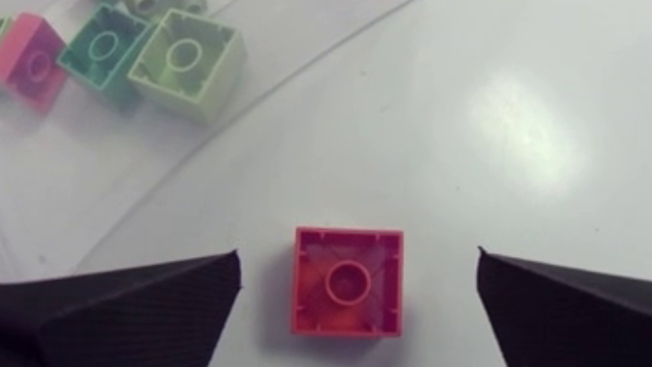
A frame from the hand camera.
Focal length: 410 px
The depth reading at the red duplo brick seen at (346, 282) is twelve centimetres.
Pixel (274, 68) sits sixteen centimetres from the camera.
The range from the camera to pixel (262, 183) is fifteen centimetres.
